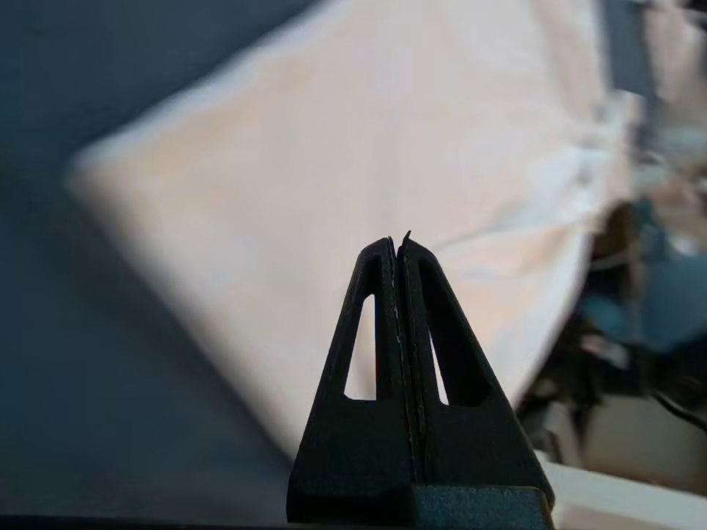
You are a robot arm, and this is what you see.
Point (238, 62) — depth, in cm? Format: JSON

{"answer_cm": 16.7}

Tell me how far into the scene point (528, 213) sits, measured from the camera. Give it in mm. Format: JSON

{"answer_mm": 372}

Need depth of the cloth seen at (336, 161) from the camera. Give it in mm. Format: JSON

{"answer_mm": 206}

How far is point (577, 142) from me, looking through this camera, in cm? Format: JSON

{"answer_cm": 47.2}

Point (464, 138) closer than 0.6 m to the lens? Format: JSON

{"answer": true}

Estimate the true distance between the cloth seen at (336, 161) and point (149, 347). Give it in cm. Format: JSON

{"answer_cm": 10.9}

